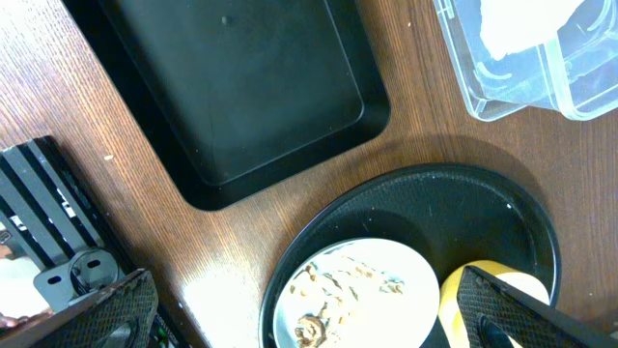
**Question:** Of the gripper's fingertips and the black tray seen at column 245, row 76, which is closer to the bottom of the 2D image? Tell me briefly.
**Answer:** The gripper's fingertips are nearer the bottom of the 2D image than the black tray seen at column 245, row 76.

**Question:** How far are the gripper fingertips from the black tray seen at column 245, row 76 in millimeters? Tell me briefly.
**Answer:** Approximately 223 mm.

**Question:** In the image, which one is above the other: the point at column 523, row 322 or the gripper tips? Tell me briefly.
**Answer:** The gripper tips appear above the point at column 523, row 322 in the image.

